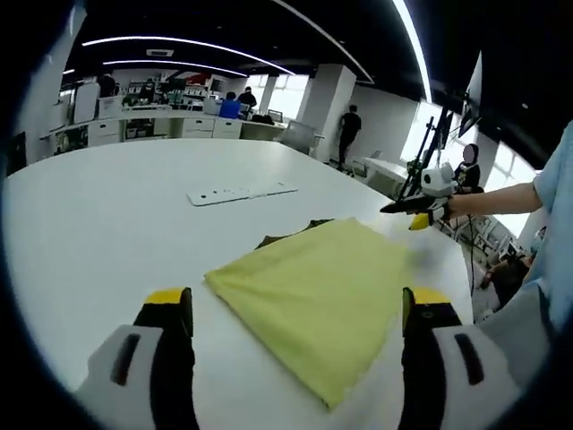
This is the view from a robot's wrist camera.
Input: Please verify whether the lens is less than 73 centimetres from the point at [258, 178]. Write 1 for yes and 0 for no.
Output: 1
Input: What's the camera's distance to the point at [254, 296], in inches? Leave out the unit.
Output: 7.8
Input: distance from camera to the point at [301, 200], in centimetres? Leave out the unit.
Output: 47.8
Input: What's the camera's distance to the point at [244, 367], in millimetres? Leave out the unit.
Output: 123
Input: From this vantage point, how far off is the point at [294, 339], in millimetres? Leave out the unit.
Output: 159
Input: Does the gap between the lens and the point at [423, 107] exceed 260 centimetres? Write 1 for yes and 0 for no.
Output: 1
